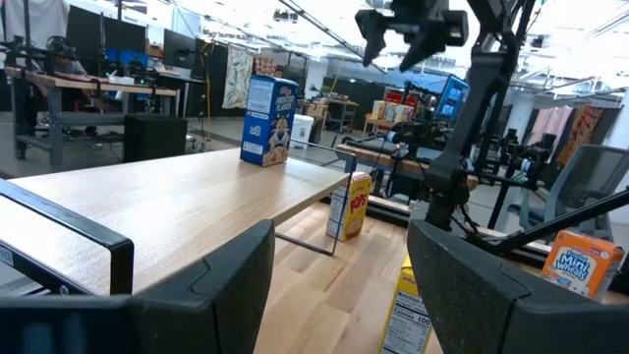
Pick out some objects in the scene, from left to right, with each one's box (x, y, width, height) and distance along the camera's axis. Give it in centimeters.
wooden workbench: [0, 148, 347, 147]; 26.2 cm
wooden workbench: [5, 67, 171, 29]; 259.0 cm
black box: [124, 114, 63, 48]; 312.8 cm
blue cereal box: [241, 76, 57, 90]; 43.5 cm
wooden workbench: [255, 204, 151, 150]; 41.7 cm
wooden workbench: [325, 98, 34, 35]; 485.3 cm
yellow cereal box: [326, 172, 46, 69]; 61.5 cm
wooden workbench: [336, 144, 142, 47]; 183.1 cm
yellow cereal box: [372, 100, 14, 19]; 226.6 cm
yellow cereal box: [378, 255, 54, 99]; 29.9 cm
yellow cereal box: [394, 104, 20, 19]; 212.7 cm
gray office chair: [508, 145, 121, 96]; 203.3 cm
yellow cereal box: [542, 230, 82, 71]; 48.0 cm

